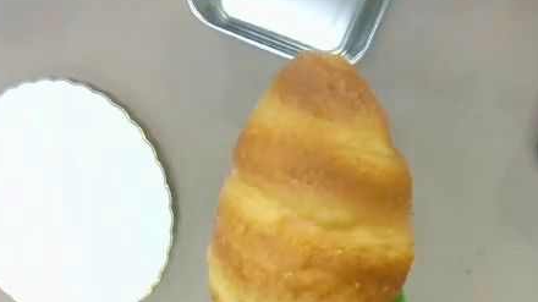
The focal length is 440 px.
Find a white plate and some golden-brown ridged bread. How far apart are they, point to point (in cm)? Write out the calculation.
White plate: pixel (65, 201), depth: about 34.5 cm
Golden-brown ridged bread: pixel (312, 250), depth: about 10.3 cm
Offset in the image plane: about 20.5 cm
Depth offset = 34.5 - 10.3 = 24.2 cm
Straight-line distance = sqrt(offset in the image plane^2 + depth offset^2) = sqrt(20.5^2 + 24.2^2) = 31.7 cm
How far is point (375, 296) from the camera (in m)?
0.112
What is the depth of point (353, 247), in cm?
10.5
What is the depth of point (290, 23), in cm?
31.6
